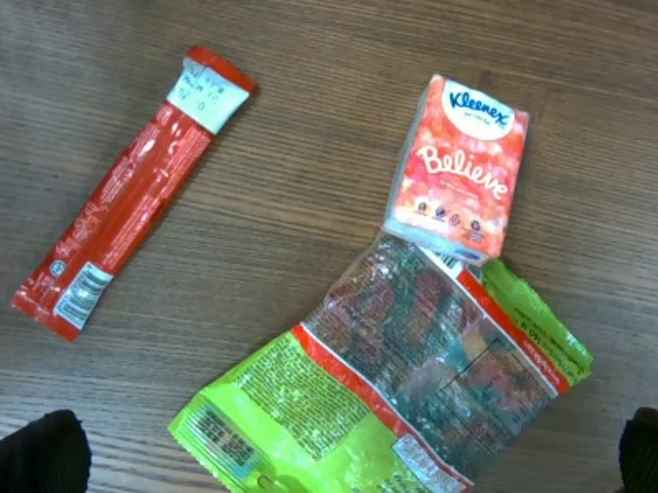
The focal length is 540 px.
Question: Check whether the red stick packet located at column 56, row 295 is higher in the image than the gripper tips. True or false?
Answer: True

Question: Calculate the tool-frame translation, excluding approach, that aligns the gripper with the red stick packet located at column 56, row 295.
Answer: Left 14.2 centimeters, down 5.8 centimeters

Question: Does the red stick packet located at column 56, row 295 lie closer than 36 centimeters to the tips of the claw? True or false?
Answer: True

